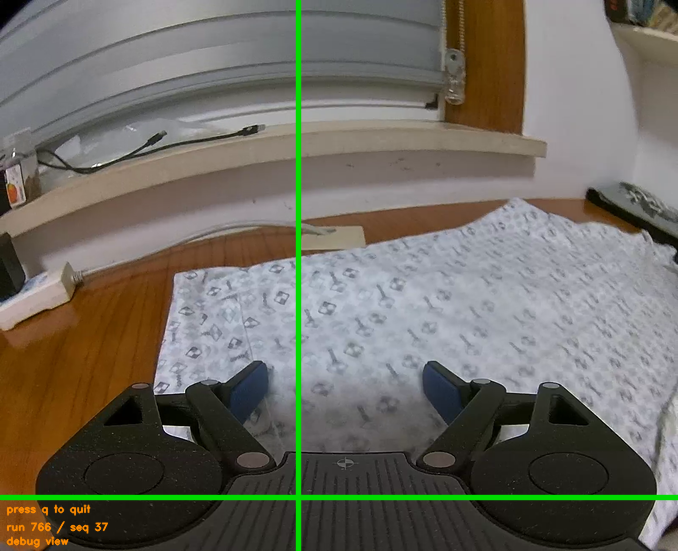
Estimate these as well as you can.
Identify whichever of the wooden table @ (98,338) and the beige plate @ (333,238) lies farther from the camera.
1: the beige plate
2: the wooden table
1: the beige plate
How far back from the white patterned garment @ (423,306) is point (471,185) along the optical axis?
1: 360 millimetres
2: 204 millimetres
2: 204 millimetres
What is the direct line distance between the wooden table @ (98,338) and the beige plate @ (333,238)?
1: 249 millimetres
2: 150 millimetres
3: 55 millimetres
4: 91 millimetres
1: 249 millimetres
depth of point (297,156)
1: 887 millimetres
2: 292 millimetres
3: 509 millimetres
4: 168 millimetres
2: 292 millimetres
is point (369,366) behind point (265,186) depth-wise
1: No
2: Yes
1: No
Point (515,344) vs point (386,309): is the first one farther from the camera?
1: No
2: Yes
1: No
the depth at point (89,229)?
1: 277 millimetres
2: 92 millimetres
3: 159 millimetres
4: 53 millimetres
1: 277 millimetres
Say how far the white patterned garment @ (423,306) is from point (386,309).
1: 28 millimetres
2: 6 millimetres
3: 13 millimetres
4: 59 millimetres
1: 28 millimetres
